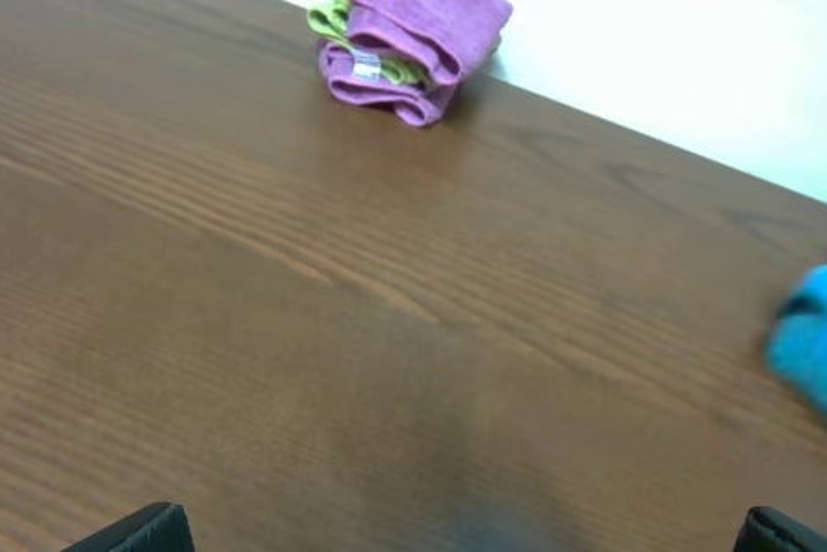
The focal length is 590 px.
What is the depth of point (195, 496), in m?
0.23
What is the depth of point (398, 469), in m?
0.26
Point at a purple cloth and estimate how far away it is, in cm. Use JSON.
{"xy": [439, 31], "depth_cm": 41.4}
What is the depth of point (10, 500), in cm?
20.8
